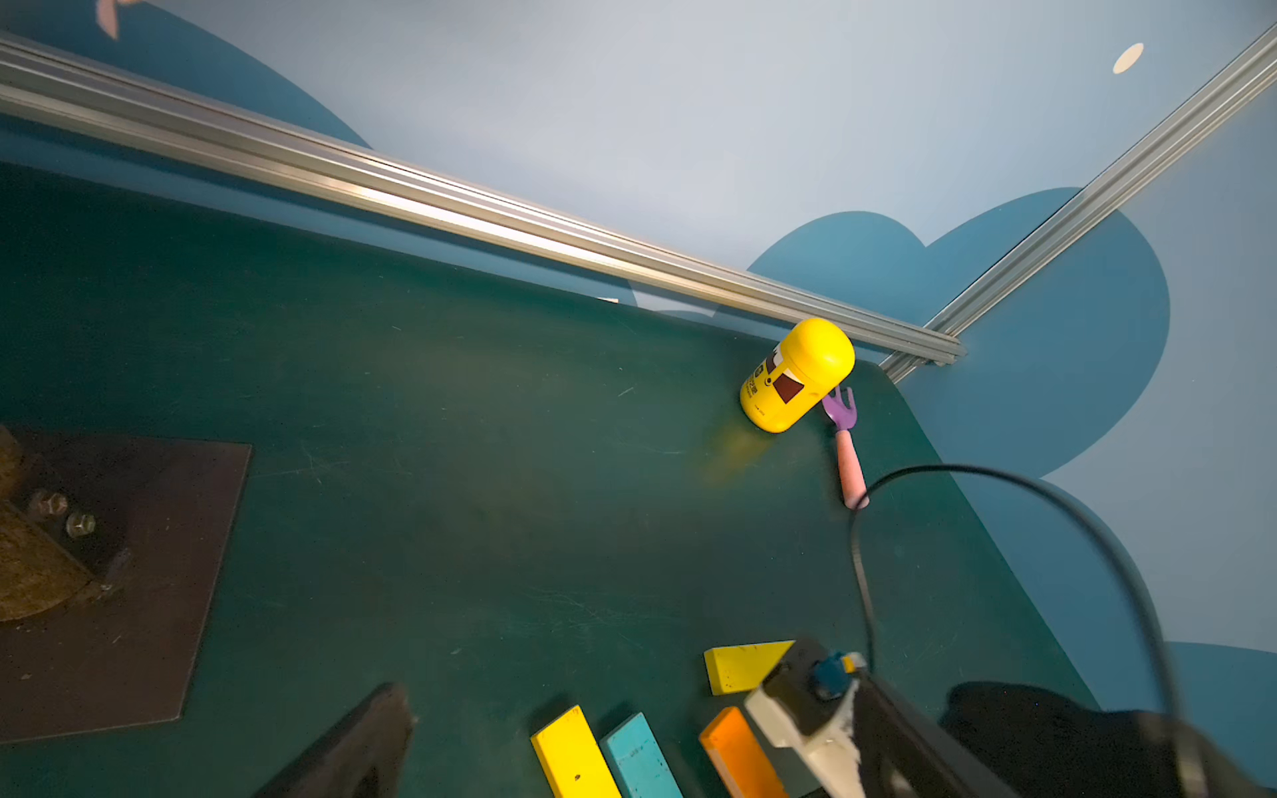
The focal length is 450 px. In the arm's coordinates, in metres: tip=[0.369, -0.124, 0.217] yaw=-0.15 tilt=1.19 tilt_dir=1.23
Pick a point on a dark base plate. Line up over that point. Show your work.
Dark base plate: at (138, 586)
Spot straight below the gripper: (466, 755)
Offset right in the picture ≈ -0.169 m
Offset up in the picture ≈ 0.057 m
Picture right, in the arm's axes = (cos(yaw), sin(yaw)) = (cos(-0.15), sin(-0.15)) = (0.989, -0.149)
Picture up, in the arm's axes = (-sin(yaw), cos(yaw)) = (0.149, 0.989)
Move = offset right × picture right + offset up × picture up = -0.169 × (0.989, -0.149) + 0.057 × (0.149, 0.989) = (-0.159, 0.082) m
New position = tip + move = (0.369, -0.124) + (-0.159, 0.082) = (0.210, -0.042) m
Length of the move = √((-0.159)² + 0.082²) = 0.179 m
Lined up before moving (within 0.02 m)? 0.179 ≥ 0.02, so no
